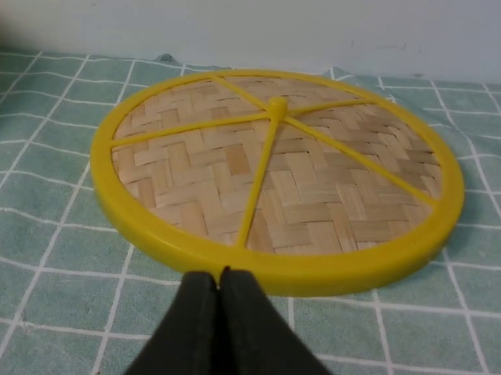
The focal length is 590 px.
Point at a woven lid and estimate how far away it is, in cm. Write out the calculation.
Pixel: (327, 192)
Endpoints: (112, 152), (441, 178)
Apparent size = sqrt((441 - 112)^2 + (178 - 152)^2) = 330 px
True size ≈ 22.4 cm
Depth = focal length * true size / apparent size = 590 * 22.4 / 330 = 40.0 cm
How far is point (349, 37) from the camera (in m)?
0.556
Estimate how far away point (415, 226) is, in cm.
36.0
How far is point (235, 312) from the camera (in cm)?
9.6
